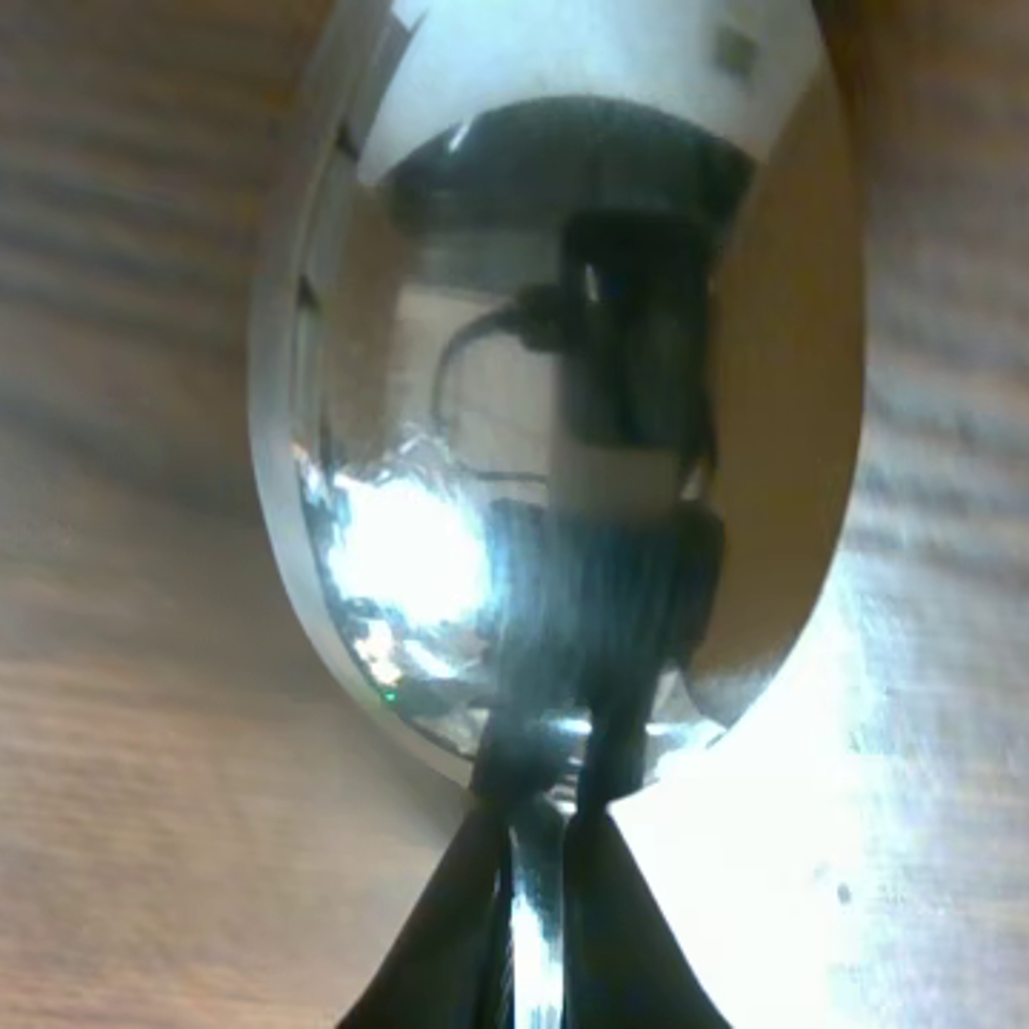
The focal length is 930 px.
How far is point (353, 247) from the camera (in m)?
0.066
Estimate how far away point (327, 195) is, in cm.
6.5
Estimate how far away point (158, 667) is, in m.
0.087
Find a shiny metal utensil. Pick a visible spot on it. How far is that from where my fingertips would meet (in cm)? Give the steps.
Where the fingertips would meet: at (530, 851), depth ≈ 9.5 cm
Shiny metal utensil: at (555, 347), depth ≈ 6.9 cm
Forward = object depth - fingertip depth = 6.9 - 9.5 = -2.6 cm
Right of the fingertips ≈ 0.2 cm
Down from the fingertips ≈ -4.7 cm
Straight-line distance = sqrt(forward^2 + right^2 + down^2) = sqrt((-2.6)^2 + 0.2^2 + (-4.7)^2) = 5.4 cm
